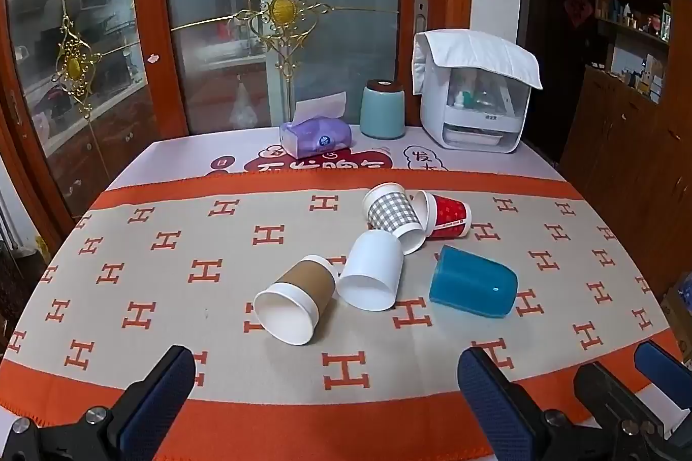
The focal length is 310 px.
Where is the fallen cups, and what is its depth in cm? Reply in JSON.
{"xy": [369, 272], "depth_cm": 33.2}
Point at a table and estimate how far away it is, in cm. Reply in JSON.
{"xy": [578, 283], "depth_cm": 37.8}
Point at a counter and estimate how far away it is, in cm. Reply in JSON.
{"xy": [171, 272], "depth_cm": 41.4}
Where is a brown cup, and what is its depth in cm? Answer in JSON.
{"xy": [296, 298], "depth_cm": 29.6}
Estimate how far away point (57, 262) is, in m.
0.43
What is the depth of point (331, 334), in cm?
34.3
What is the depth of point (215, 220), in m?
0.50
